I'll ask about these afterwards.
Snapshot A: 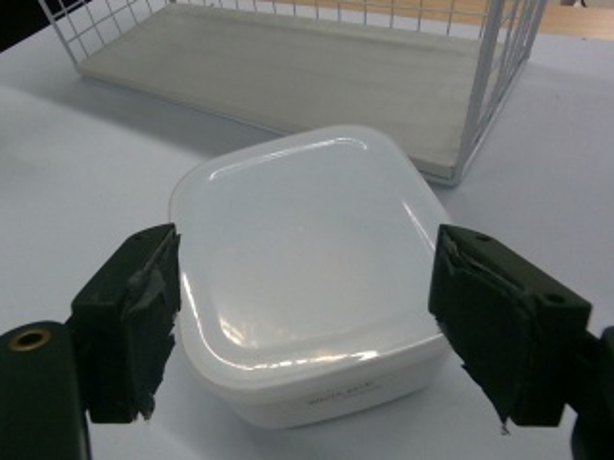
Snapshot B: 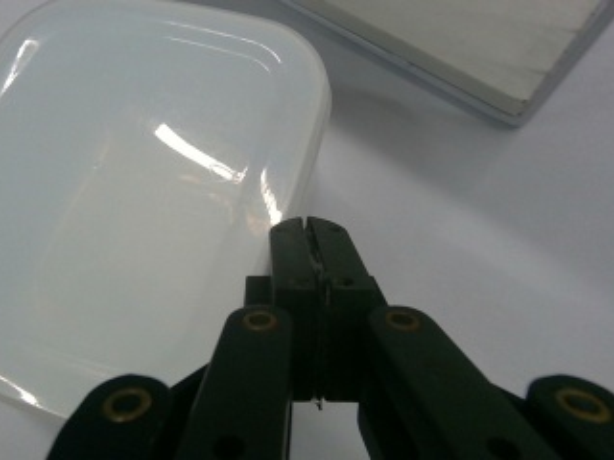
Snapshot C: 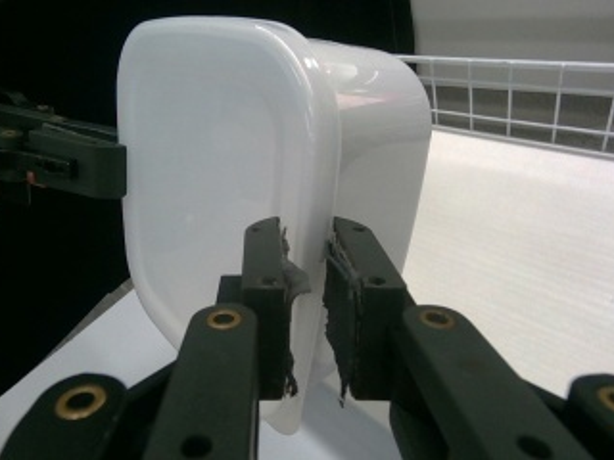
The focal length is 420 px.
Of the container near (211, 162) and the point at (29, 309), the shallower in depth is the container near (211, 162).
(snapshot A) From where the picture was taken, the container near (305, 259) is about 16.6 centimeters away.
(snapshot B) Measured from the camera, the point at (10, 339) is 14.0 centimeters away.
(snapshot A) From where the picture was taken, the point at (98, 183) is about 31.2 centimeters away.
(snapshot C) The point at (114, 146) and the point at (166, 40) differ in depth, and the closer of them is the point at (166, 40).
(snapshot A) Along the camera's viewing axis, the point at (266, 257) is 16.9 centimeters out.
